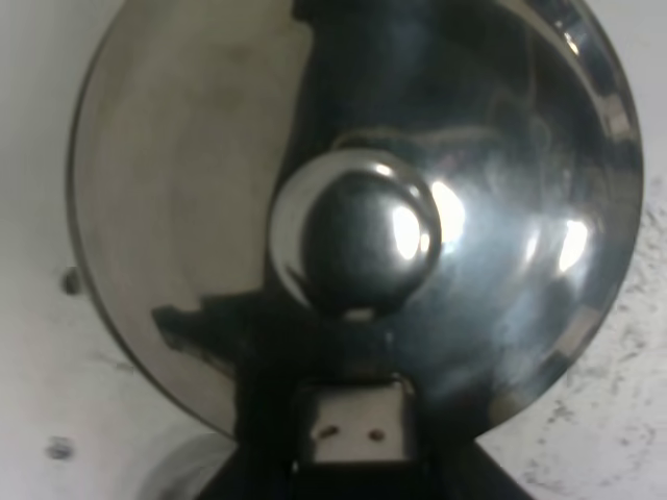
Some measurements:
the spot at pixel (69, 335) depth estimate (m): 0.239
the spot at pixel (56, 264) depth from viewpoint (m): 0.235
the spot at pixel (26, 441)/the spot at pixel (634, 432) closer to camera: spot at pixel (634, 432)
